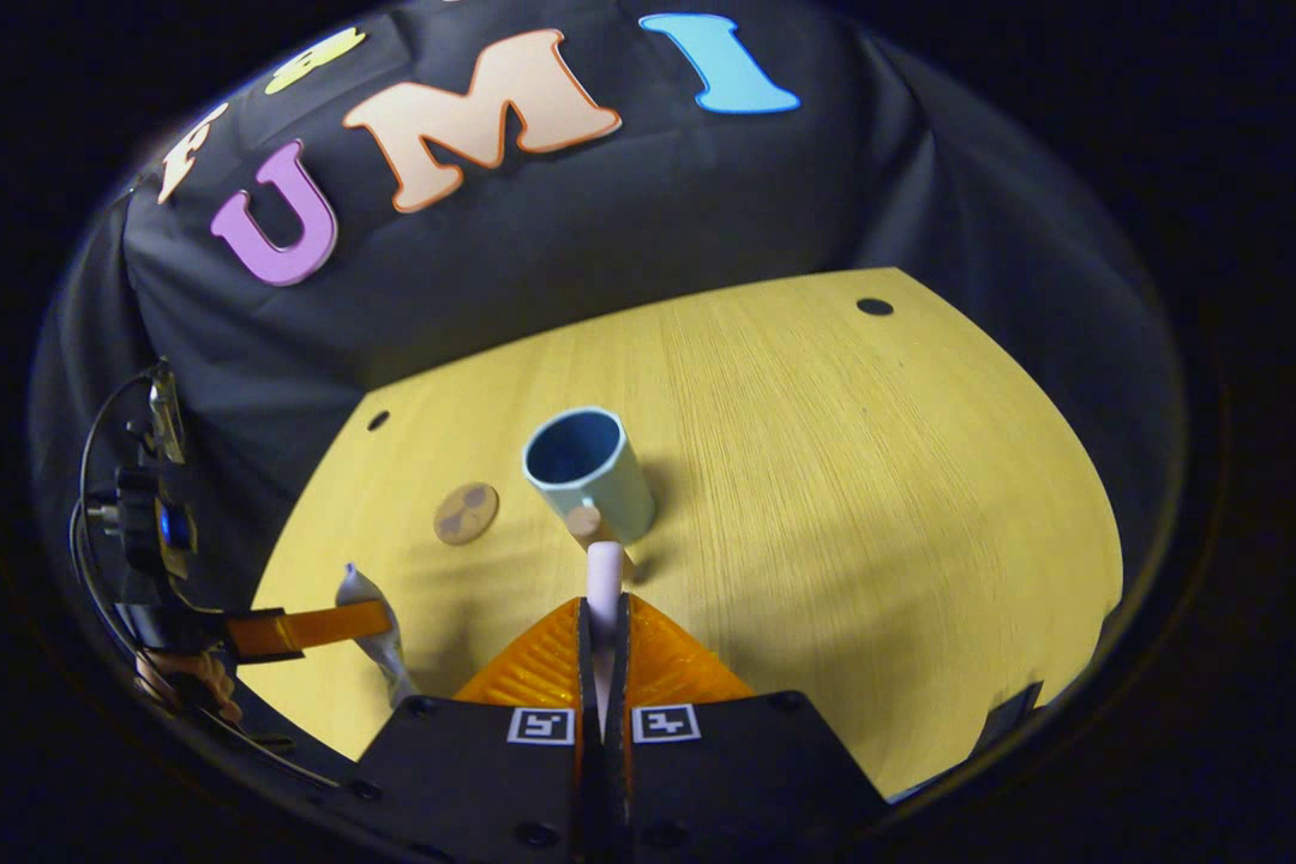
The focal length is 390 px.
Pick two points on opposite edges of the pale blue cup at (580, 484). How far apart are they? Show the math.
Real span: about 6.4 cm
Endpoints: (546, 499), (636, 460)
Span in the image = sqrt((636 - 546)^2 + (499 - 460)^2) = 98 px
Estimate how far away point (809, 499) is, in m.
0.262
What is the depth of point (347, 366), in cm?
66.5
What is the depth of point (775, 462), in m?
0.299
